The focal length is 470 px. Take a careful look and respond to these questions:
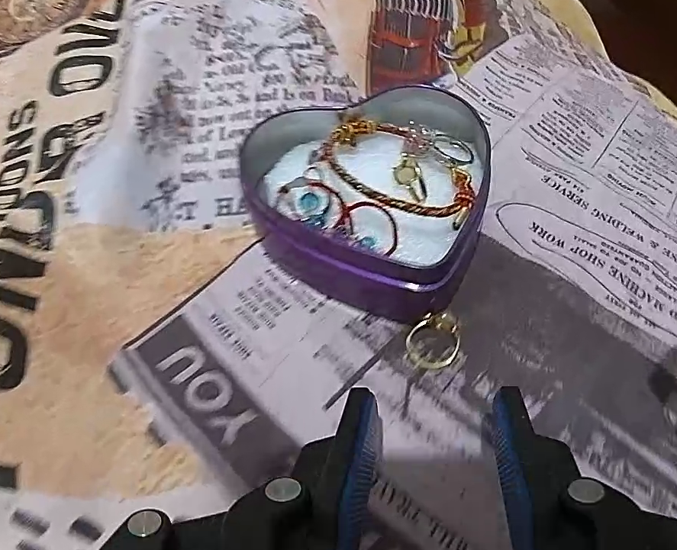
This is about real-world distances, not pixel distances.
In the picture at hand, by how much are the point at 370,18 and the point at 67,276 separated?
0.221 m

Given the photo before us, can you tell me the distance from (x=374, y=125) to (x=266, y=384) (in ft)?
0.368

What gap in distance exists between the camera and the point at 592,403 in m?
0.138

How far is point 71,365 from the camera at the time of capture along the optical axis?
0.471 feet

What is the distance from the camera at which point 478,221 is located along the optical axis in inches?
6.34

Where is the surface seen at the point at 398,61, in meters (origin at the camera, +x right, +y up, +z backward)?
(0.031, 0.125, -0.253)

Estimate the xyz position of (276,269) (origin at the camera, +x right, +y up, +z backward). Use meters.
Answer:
(-0.025, 0.002, -0.185)

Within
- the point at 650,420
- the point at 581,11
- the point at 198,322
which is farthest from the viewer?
the point at 581,11

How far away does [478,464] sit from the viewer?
132 mm

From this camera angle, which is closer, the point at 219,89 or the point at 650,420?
the point at 650,420

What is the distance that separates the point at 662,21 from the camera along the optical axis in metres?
1.330

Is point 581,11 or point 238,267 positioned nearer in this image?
point 238,267

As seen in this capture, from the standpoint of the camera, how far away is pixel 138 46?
21.5 cm

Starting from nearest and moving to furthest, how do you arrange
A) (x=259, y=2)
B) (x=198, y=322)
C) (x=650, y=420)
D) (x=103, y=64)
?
(x=650, y=420) < (x=198, y=322) < (x=103, y=64) < (x=259, y=2)

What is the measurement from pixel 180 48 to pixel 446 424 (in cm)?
22.5

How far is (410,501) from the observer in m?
0.128

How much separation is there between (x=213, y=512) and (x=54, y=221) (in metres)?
0.131

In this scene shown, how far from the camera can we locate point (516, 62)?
252mm

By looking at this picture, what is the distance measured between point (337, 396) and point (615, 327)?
0.105 m

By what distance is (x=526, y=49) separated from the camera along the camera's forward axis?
0.852 feet

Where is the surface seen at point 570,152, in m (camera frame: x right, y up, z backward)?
(0.116, 0.064, -0.213)

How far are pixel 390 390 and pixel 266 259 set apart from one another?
0.241 ft

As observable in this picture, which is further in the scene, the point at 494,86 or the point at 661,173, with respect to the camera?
the point at 494,86
